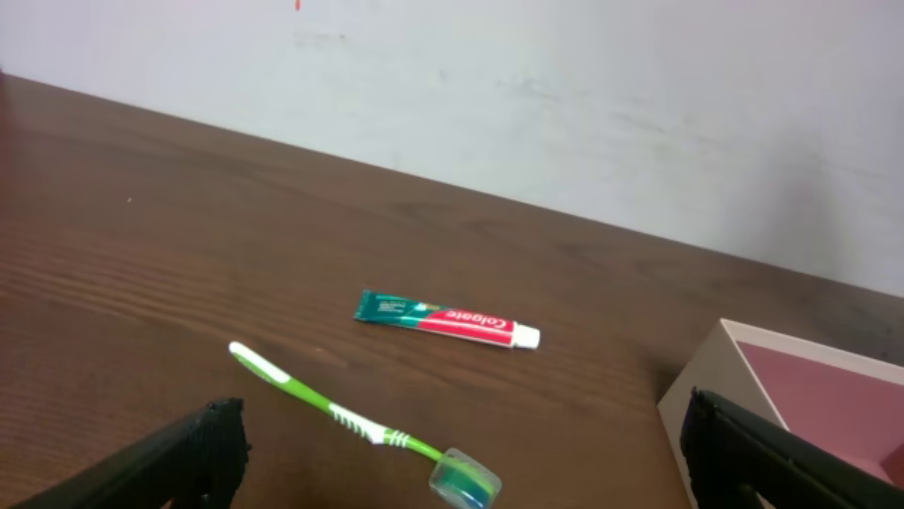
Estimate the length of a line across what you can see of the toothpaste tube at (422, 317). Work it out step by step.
True size ≈ 14.6 cm
Edge pixels: (360, 304), (538, 341)
Apparent size = √((538 - 360)² + (341 - 304)²) = 182 px
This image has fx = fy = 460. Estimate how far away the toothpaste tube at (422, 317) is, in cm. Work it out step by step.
Distance = focal length × true size / apparent size = 460 × 14.6 / 182 = 36.9 cm
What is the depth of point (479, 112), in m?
0.569
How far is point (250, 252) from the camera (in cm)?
39.8
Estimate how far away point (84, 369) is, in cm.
26.8
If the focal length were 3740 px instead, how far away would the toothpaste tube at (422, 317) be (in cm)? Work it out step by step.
Distance = focal length × true size / apparent size = 3740 × 14.6 / 182 = 300.0 cm
